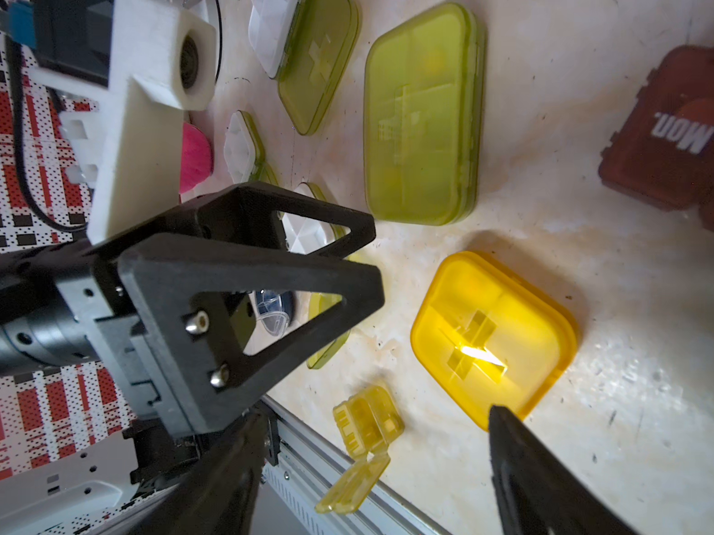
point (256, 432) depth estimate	3.8 inches
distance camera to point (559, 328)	4.9 inches
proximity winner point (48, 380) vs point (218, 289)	point (218, 289)
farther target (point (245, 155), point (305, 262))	point (245, 155)
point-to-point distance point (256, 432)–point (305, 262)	2.1 inches
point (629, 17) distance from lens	4.2 inches
